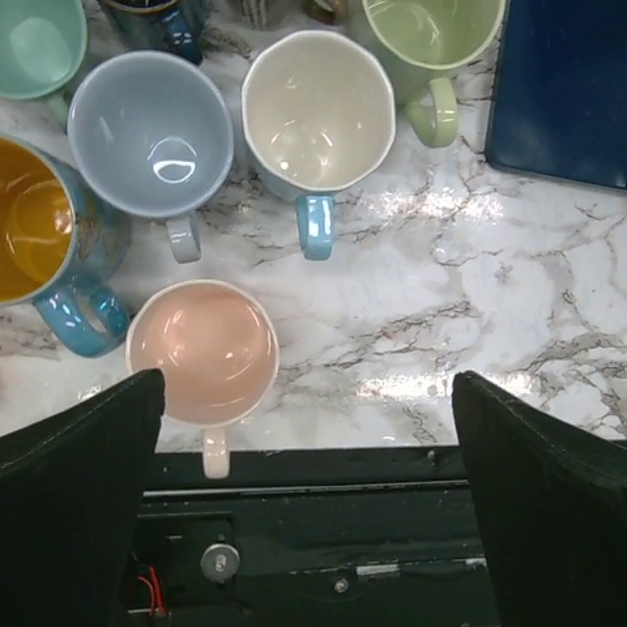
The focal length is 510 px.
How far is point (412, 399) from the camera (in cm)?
40.9
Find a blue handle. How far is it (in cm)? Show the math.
Pixel: (315, 208)
Opposite edges: (315, 195), (315, 259)
Apparent size = 259 - 195 = 64 px
Physical size ≈ 3.5 cm
Depth = focal length * physical size / apparent size = 510 * 3.5 / 64 = 27.9 cm
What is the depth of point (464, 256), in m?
0.403
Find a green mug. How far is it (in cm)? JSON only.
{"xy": [422, 39], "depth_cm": 37.9}
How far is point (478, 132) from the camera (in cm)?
39.4
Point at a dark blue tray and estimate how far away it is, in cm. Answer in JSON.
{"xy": [619, 92], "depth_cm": 40.6}
